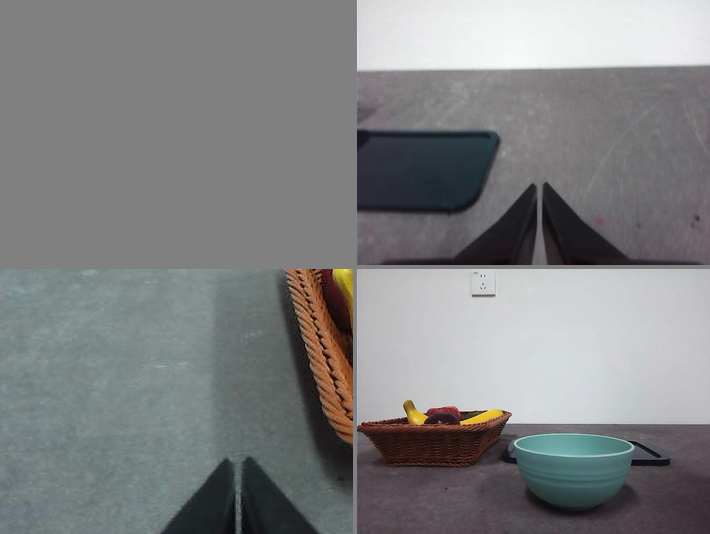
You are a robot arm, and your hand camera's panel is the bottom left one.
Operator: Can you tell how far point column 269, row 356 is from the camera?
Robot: approximately 374 mm
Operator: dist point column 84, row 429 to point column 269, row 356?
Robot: approximately 143 mm
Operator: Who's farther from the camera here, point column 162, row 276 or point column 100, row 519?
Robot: point column 162, row 276
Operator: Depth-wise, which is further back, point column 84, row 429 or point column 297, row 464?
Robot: point column 84, row 429
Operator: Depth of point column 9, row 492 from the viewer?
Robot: approximately 301 mm
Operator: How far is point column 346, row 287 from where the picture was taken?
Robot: approximately 275 mm
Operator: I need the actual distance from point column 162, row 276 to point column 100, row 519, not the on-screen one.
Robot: approximately 303 mm
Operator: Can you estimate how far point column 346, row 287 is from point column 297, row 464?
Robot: approximately 105 mm
